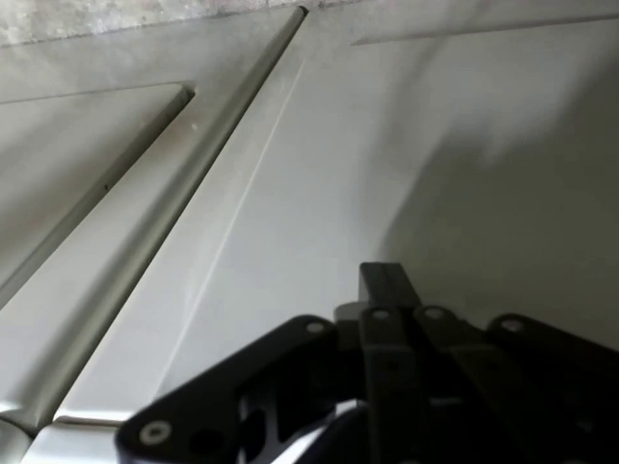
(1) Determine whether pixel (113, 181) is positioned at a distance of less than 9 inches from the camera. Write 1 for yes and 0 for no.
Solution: 0
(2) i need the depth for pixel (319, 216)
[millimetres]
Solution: 275 millimetres
